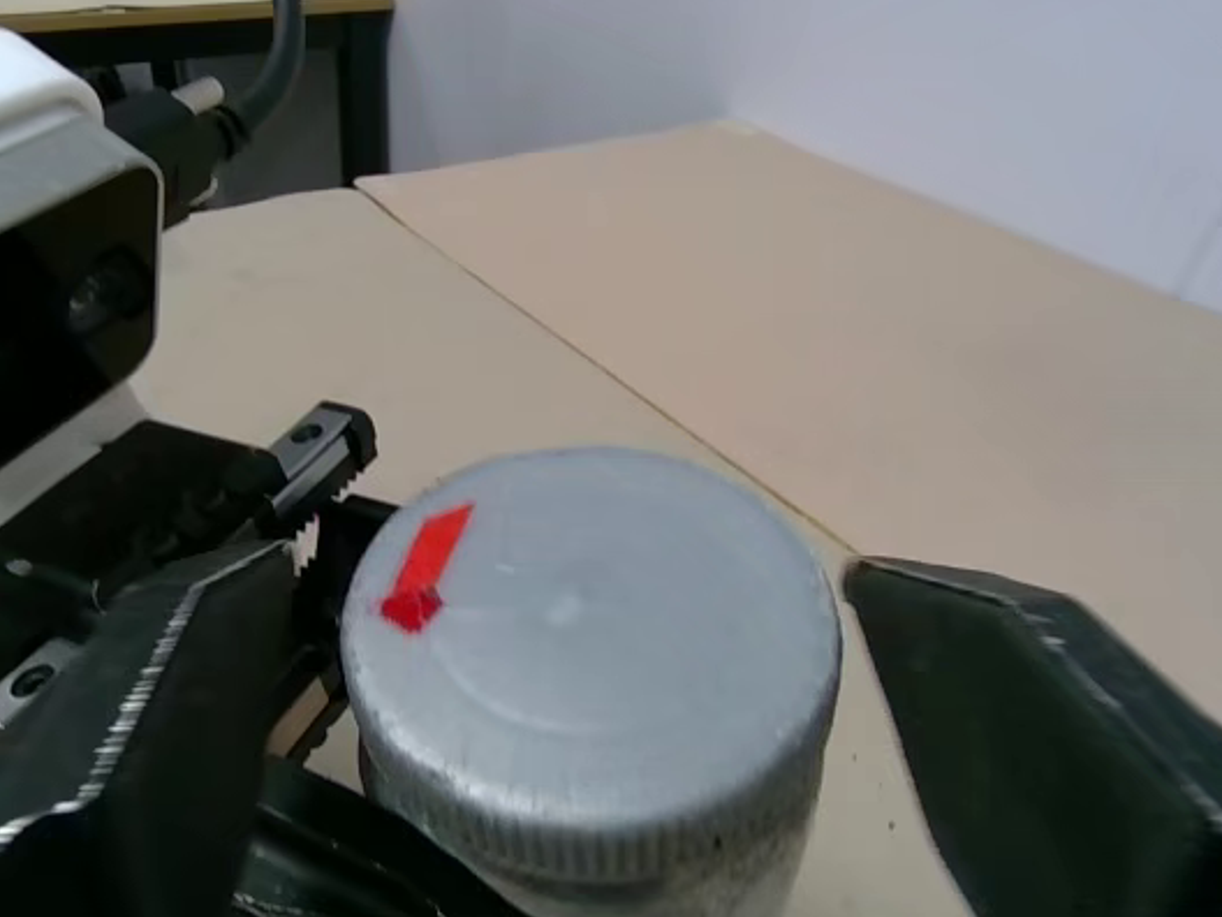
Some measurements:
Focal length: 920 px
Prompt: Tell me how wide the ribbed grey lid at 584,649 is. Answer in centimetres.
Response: Approx. 4.9 cm

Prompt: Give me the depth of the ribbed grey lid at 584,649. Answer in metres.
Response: Approx. 0.083 m

